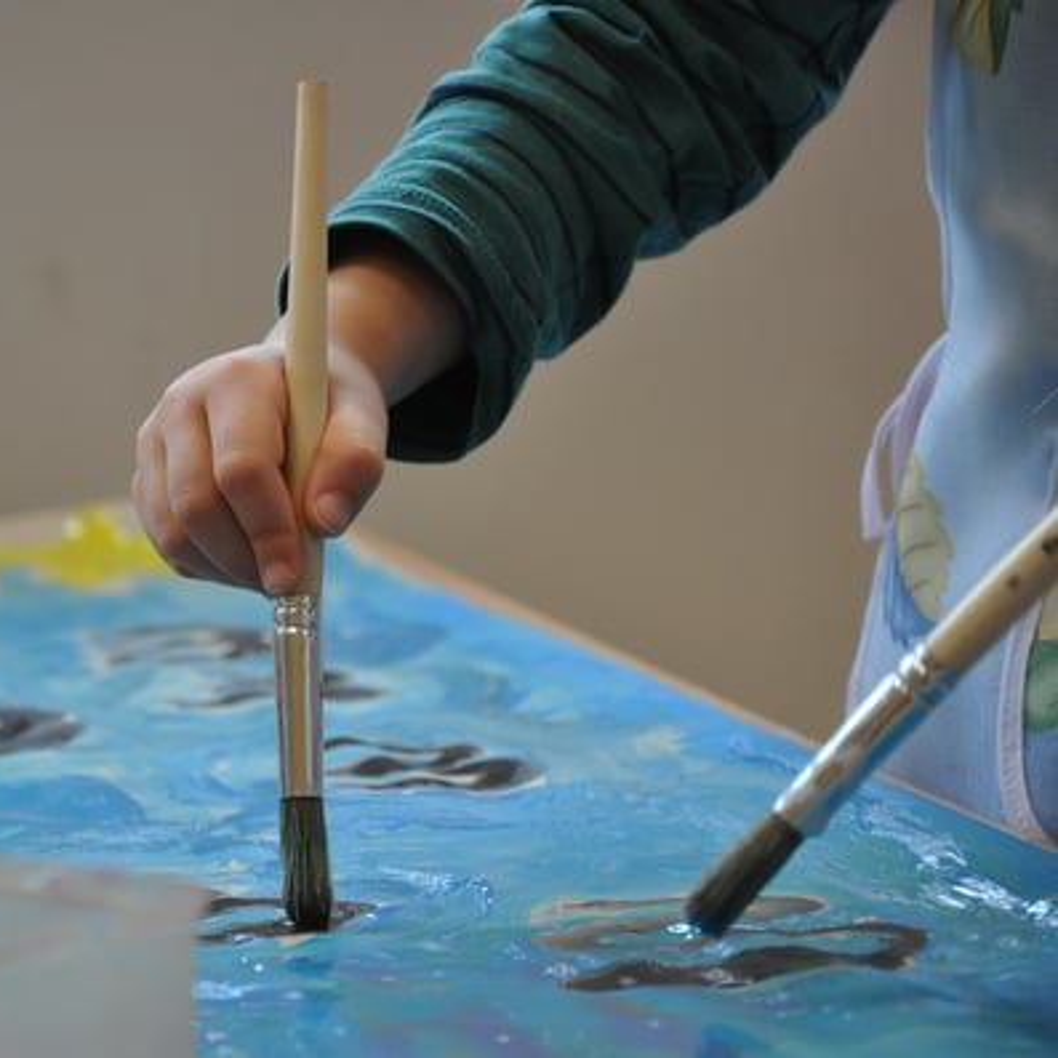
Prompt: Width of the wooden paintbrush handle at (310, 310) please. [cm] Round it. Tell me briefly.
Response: Somewhere near 1 centimetre.

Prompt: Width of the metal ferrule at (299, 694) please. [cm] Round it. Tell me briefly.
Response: Somewhere near 1 centimetre.

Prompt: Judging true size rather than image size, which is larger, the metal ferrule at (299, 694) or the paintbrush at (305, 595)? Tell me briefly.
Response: The paintbrush wins.

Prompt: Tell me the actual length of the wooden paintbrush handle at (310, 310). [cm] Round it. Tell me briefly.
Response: Around 13 centimetres long.

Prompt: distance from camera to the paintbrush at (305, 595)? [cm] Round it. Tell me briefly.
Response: That's 80 centimetres.

